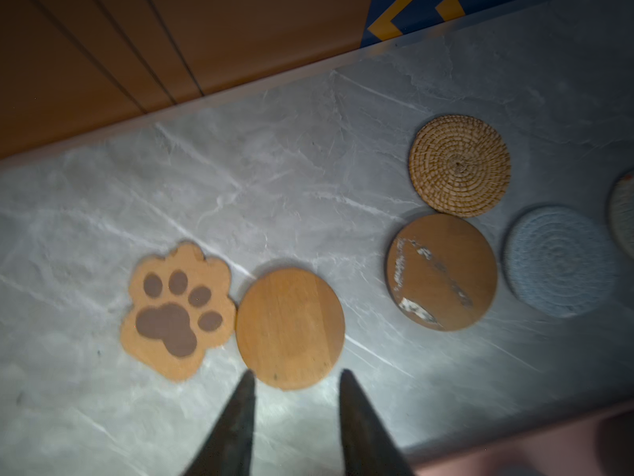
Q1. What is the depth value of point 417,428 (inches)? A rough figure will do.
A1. The camera is 11 in from point 417,428.

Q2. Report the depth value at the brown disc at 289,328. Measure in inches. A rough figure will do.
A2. About 10 in.

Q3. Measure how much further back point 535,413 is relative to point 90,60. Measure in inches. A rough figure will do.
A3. Just about 2 in.

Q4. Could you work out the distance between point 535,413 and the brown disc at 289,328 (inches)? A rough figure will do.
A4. Approximately 10 in.

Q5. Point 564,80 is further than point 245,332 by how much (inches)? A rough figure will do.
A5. Around 2 in deeper.

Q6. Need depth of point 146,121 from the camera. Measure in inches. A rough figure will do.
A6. Maybe 11 in.

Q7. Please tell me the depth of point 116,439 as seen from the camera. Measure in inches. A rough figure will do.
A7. 10 in.

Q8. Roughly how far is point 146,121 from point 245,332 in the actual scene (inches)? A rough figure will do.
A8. I'd say 10 in.

